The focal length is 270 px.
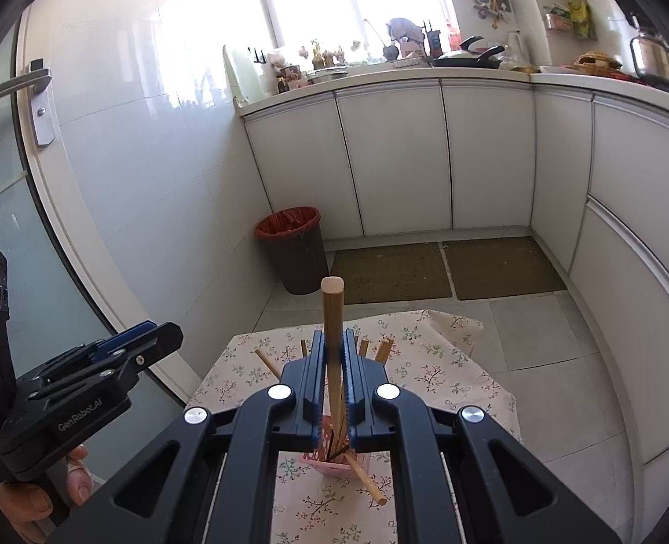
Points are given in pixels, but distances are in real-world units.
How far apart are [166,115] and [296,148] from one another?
1.829 ft

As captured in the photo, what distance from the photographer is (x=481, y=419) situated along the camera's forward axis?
6.1cm

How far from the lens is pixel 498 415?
13.01 inches

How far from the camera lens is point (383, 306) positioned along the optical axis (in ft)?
3.18

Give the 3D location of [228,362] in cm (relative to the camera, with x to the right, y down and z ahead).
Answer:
(-23.9, 20.5, 55.6)

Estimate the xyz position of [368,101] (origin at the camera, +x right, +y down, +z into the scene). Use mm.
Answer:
(128, -636, 861)

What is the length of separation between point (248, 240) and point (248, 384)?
0.66 m

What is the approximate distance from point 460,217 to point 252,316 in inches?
38.18

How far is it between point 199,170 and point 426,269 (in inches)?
36.65

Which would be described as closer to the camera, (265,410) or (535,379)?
(265,410)

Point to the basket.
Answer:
(328, 459)

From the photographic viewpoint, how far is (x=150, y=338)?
5.17 inches

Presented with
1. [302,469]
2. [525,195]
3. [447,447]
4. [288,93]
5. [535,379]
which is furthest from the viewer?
[525,195]

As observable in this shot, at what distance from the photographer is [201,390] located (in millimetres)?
501

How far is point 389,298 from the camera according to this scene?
3.268 feet

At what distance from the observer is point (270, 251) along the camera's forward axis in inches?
40.39

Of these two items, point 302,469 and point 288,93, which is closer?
point 302,469

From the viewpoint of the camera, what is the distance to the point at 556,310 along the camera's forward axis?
0.72 metres
